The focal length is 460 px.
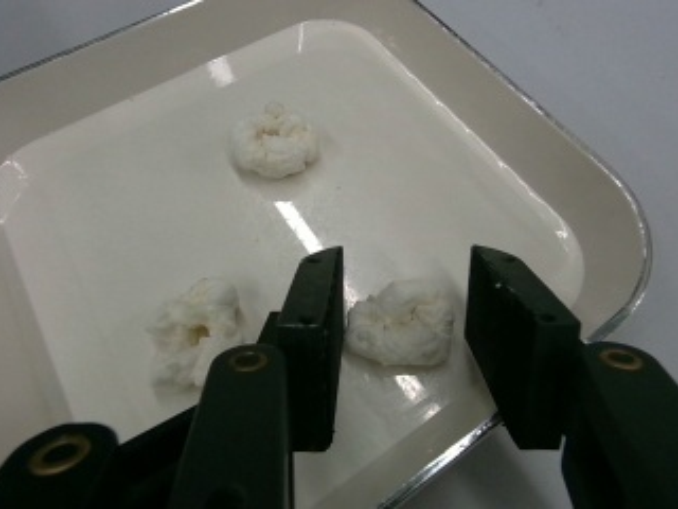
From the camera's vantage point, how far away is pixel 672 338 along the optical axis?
4.30 inches

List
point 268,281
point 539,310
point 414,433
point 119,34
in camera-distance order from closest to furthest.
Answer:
point 539,310 → point 414,433 → point 268,281 → point 119,34

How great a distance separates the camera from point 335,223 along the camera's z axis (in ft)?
0.416

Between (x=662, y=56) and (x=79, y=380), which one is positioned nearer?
(x=79, y=380)

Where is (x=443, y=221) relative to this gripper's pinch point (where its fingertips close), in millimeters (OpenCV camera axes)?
(13, -15, 14)

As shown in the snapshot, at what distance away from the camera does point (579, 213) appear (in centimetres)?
11.7

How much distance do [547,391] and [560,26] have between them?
151mm

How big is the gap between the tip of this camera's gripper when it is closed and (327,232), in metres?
0.027

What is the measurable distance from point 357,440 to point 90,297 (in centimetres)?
7.7

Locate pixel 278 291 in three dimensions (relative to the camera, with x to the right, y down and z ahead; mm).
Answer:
(-15, 9, 118)

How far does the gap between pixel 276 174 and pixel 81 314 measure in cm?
6.1

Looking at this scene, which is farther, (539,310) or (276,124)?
(276,124)

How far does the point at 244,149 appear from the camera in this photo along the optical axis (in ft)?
0.420

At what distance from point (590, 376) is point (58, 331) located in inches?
4.67

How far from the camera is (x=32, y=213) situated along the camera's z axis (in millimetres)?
135

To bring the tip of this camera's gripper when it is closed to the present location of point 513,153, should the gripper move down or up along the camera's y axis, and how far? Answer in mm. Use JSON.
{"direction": "up", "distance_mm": 35}

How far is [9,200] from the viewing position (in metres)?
0.138

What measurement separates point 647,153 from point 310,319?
12.5 centimetres

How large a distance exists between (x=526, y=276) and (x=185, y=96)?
0.126 meters

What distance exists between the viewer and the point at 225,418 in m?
0.054

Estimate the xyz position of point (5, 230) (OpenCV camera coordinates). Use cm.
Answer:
(-9.2, -0.7, 13.3)

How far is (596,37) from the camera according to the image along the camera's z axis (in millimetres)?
160

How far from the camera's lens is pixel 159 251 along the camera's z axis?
12.6 centimetres

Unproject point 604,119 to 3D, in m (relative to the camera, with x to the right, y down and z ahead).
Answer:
(0.085, -0.043, 0.142)

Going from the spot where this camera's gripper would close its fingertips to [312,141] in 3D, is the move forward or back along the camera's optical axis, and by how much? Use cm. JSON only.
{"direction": "forward", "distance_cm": 1.8}

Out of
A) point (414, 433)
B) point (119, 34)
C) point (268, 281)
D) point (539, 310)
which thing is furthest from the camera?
point (119, 34)
